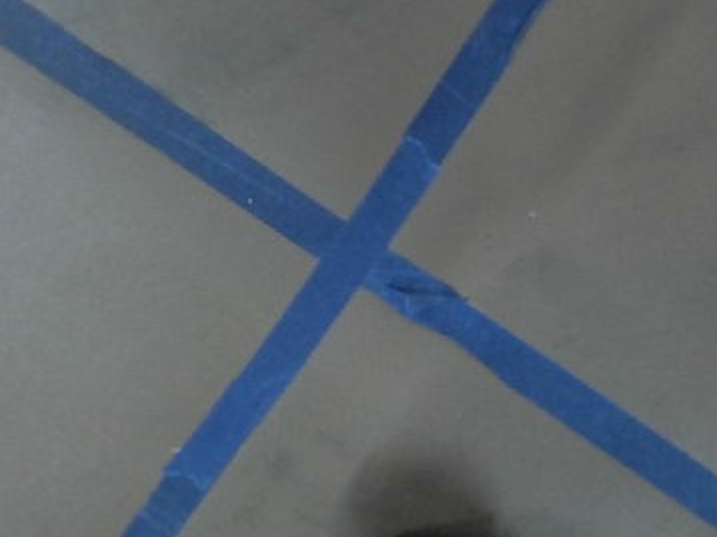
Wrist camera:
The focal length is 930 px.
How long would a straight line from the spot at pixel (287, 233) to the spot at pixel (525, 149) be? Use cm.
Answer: approximately 5.3 centimetres
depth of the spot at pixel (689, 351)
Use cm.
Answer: approximately 20.2 centimetres
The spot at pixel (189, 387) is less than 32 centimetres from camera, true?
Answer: yes
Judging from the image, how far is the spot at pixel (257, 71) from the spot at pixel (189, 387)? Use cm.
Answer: approximately 6.9 centimetres
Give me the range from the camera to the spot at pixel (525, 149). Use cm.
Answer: approximately 19.5 centimetres
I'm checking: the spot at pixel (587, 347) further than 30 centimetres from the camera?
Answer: no
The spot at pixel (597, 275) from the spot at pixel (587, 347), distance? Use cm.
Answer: approximately 1.6 centimetres
